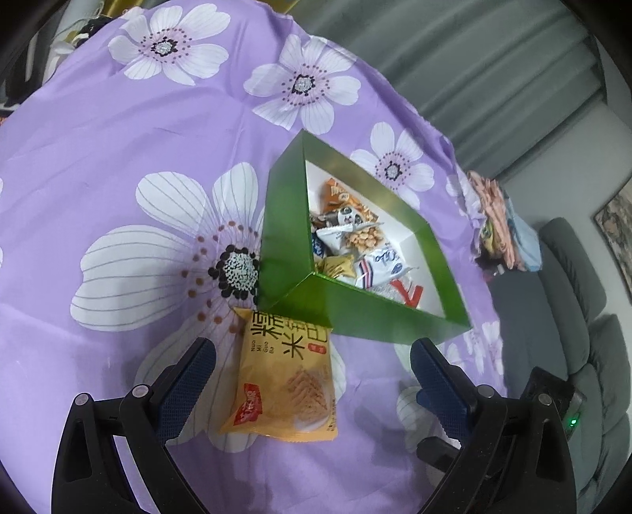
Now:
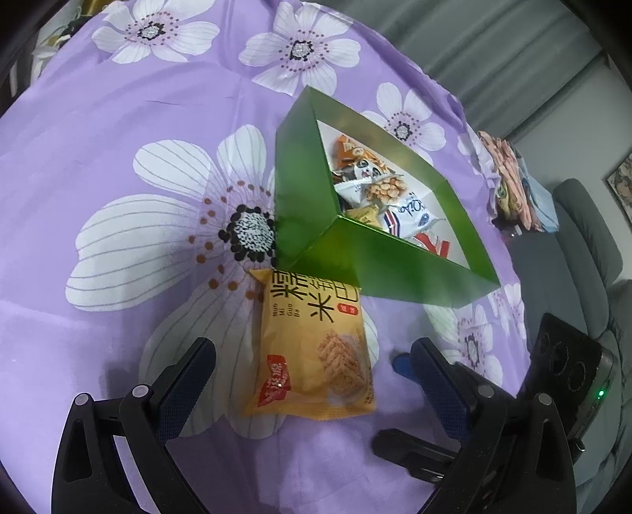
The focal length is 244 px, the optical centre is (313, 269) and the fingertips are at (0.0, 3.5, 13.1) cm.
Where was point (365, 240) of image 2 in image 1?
[336, 292]
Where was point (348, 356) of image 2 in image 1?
[314, 389]
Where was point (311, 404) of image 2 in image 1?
[280, 427]
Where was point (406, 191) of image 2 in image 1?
[382, 242]
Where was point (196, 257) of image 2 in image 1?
[188, 292]
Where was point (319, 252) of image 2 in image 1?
[295, 299]
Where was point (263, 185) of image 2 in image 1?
[252, 226]
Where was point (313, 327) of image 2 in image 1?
[285, 363]
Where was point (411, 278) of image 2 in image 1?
[380, 323]
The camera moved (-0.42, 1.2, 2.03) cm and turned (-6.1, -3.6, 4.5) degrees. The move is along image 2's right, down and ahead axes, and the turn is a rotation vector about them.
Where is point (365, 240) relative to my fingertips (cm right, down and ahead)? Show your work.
Match in image 1: (336, 292)
Lens distortion: small
Without the rotation = (336, 292) rotated by (6.1, 3.6, -4.5) degrees = (352, 264)
Parallax in y = 264 - 240 = 24 px
Pixels from centre = 264 - 269 = -5 px
Depth = (focal length * move down - pixels from centre * move ahead) / parallax = (244 * 1.2 - (-5) * 2.03) / 24 = (292.8 - (-10.15)) / 24 = 302.95 / 24 = 12.6 cm
Right of the camera = (x - centre x) * depth / focal length = (365 - 313) * 12.6 / 244 = 2.7 cm
Down from the camera = (y - centre y) * depth / focal length = (240 - 269) * 12.6 / 244 = -1.5 cm
From the fingertips = (right, down, depth) - fingertips = (2.7, -1.5, 12.6) - (0.0, 3.5, 13.1) = (2.7, -5.0, -0.5) cm
Between the fingers? no
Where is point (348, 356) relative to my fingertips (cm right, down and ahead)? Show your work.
Match in image 1: (314, 389)
Lens distortion: small
Without the rotation = (314, 389) rotated by (6.1, 3.6, -4.5) degrees = (337, 358)
Parallax in x = 337 - 348 = -11 px
Pixels from centre = 337 - 313 = 24 px
Depth = (focal length * move right - pixels from centre * move ahead) / parallax = (244 * (-0.42) - 24 * 2.03) / (-11) = (-102.48 - 48.72) / (-11) = -151.2 / (-11) = 13.7 cm
Right of the camera ≈ 2.1 cm
Down from the camera ≈ 5.1 cm
From the fingertips = (right, down, depth) - fingertips = (2.1, 5.1, 13.7) - (0.0, 3.5, 13.1) = (2.1, 1.6, 0.6) cm
Between the fingers? maybe
